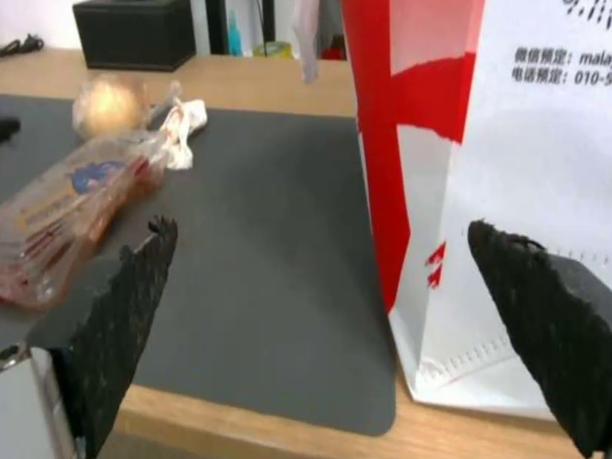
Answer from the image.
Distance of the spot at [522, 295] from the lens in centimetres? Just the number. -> 9.9
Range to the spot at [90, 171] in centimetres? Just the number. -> 35.6
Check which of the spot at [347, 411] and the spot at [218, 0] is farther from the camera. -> spot at [218, 0]
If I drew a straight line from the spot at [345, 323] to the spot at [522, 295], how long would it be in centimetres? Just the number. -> 18.2
